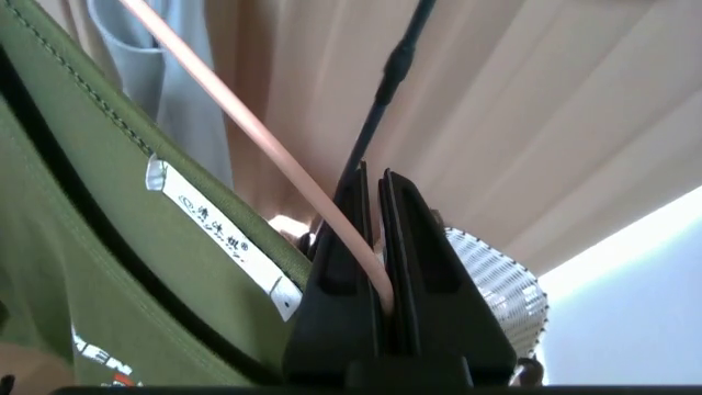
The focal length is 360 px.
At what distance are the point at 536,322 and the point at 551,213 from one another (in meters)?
0.26

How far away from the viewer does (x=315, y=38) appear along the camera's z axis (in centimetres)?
69.6

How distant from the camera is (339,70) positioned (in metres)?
0.75

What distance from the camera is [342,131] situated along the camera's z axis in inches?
34.37

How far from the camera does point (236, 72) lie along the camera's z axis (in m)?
0.80

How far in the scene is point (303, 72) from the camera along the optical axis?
2.496 feet

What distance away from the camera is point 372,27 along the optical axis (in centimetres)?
66.8

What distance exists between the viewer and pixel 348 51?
711mm

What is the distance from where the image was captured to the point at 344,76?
2.474 ft

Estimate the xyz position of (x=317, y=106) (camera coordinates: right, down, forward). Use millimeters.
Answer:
(-72, -209, 829)

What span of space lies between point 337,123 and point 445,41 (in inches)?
12.06

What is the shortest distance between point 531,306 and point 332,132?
633 mm

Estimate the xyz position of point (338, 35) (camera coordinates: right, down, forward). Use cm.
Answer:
(-2.0, -31.2, 68.8)

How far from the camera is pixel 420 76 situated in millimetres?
727

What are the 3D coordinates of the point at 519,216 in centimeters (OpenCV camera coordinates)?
(42.9, 4.9, 89.4)

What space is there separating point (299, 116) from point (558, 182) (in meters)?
0.61

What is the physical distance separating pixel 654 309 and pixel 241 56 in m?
1.02

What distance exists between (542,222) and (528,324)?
248 millimetres
